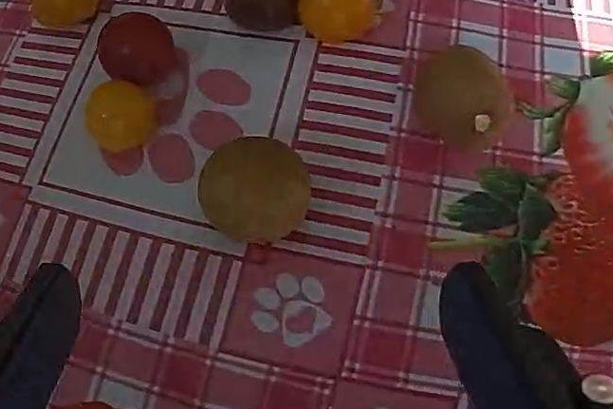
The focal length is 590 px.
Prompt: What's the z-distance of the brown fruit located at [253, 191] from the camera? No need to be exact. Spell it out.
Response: One hundred thirty-two millimetres.

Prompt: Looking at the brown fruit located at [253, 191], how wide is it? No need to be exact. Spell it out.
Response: Twenty-six millimetres.

